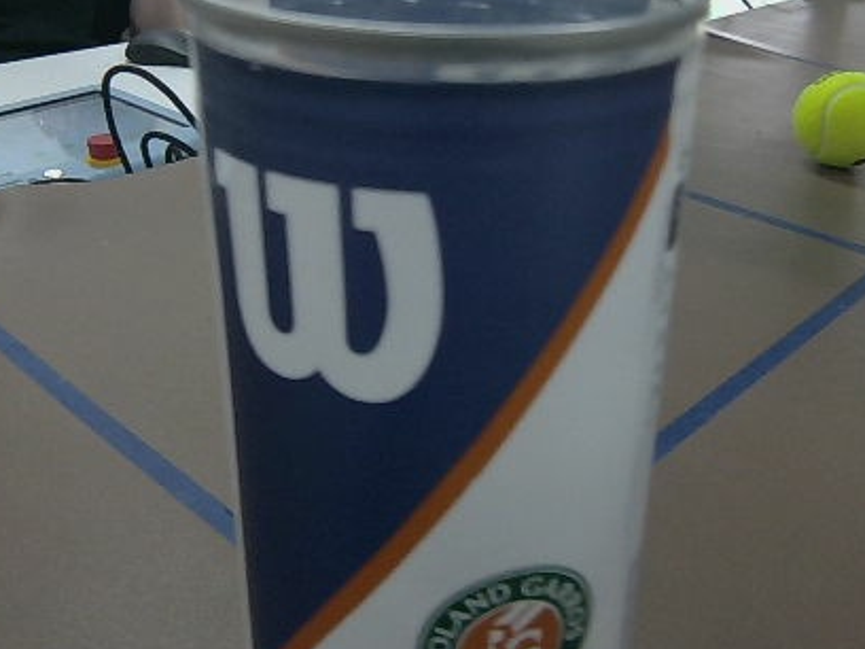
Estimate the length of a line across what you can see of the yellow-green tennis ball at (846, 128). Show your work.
True span ≈ 6.3 cm
Edge pixels: (846, 73), (846, 166)
Span in the image = 166 − 73 = 93 px
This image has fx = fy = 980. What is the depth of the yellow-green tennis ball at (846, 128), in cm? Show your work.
Depth = focal length × true span ÷ span in the image = 980 × 6.3 ÷ 93 = 66.4 cm
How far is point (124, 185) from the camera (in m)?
0.618
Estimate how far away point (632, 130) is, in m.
0.121
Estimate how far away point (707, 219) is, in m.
0.602
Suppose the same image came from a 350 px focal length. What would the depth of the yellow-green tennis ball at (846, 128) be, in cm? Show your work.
Depth = focal length × true span ÷ span in the image = 350 × 6.3 ÷ 93 = 23.7 cm
